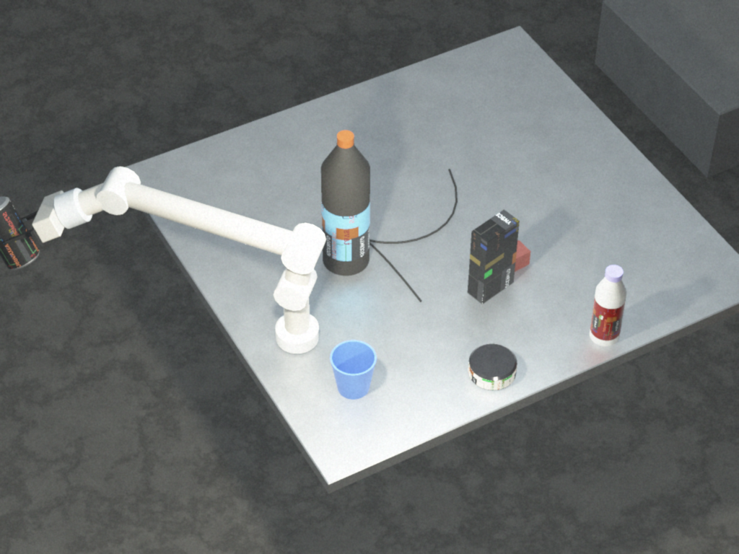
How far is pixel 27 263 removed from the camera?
322.6cm

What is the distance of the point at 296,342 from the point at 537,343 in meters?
0.432

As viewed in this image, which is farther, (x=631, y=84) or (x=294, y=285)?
(x=631, y=84)

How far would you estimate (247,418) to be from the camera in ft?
12.908

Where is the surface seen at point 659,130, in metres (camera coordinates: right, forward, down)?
(0.745, 4.586, -0.378)

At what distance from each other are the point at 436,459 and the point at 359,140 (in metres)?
0.750

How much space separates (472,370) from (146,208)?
63.9 centimetres

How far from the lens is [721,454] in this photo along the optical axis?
3875 millimetres

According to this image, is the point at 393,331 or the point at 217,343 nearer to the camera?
the point at 393,331

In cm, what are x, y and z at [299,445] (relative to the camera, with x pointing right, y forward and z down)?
(-12.1, 306.0, 28.9)

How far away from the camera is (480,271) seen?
3210 mm

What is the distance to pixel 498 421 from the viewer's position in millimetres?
3932

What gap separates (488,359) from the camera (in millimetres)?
3127

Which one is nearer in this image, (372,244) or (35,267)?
(372,244)

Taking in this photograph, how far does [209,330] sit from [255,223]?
1.094 m

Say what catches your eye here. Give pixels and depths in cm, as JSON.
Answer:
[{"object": "can", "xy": [492, 366], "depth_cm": 311.6}, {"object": "bottle", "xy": [346, 208], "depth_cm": 318.1}]

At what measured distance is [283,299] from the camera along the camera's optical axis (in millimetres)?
3087

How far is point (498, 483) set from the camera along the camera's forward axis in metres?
3.817
